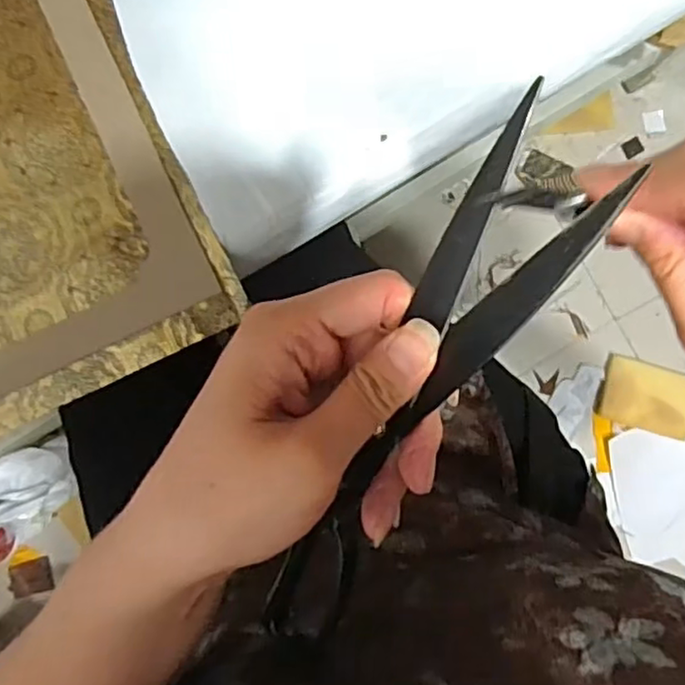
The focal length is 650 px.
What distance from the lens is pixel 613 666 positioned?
0.230 metres

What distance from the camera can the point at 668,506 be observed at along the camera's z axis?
1.064 meters

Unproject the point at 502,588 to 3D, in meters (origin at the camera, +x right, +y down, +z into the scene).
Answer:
(0.067, 0.098, 0.276)

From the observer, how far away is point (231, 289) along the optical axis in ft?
1.254

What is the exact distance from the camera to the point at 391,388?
216 millimetres

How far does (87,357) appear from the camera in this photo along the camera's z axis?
0.390m

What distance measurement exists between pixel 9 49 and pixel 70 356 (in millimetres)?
183

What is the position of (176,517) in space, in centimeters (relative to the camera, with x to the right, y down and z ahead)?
(-5.0, 5.2, 21.3)

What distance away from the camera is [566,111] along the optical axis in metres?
0.997

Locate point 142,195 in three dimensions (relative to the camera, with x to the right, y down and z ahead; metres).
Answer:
(-0.114, -0.089, 0.381)

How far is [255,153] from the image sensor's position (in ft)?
1.232

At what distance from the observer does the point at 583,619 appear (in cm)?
24.8

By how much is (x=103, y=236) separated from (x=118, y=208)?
19 millimetres

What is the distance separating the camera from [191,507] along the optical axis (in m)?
0.209
